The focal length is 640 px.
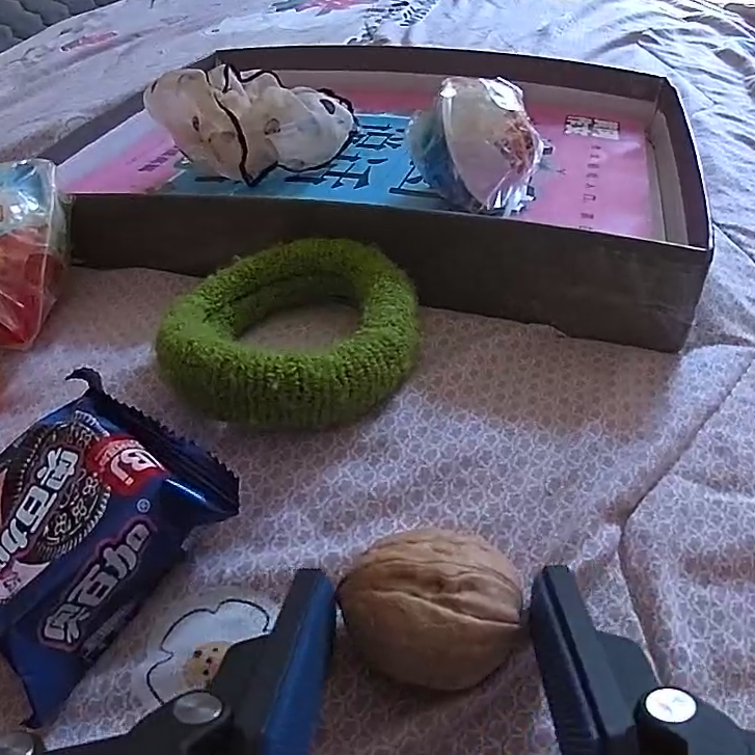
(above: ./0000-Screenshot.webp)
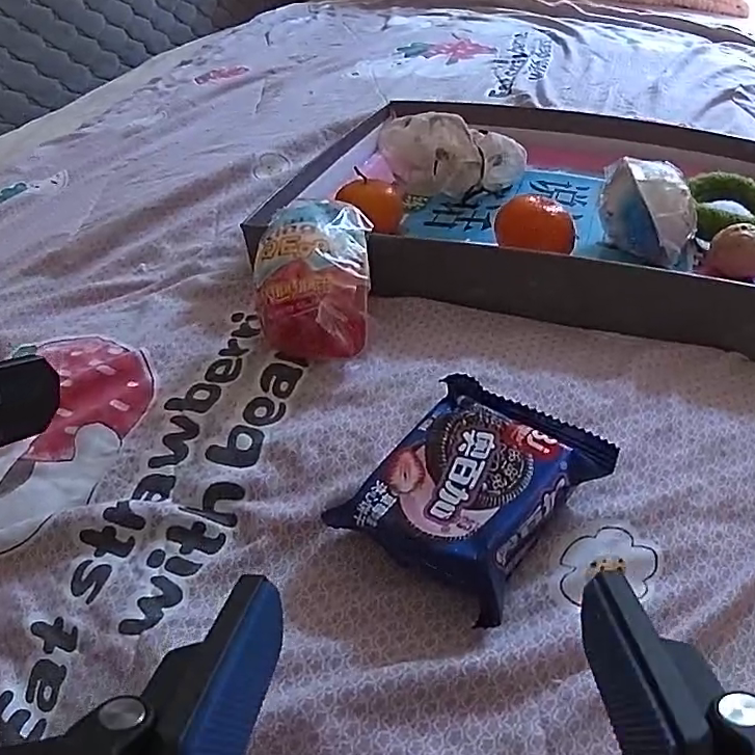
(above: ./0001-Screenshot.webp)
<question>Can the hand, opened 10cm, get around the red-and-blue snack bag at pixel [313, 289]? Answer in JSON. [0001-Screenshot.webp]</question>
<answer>{"result": true}</answer>
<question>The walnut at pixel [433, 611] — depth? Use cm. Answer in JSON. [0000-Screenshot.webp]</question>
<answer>{"result_cm": 10.8}</answer>
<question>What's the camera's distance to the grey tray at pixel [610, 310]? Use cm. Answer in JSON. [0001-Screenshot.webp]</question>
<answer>{"result_cm": 28.0}</answer>
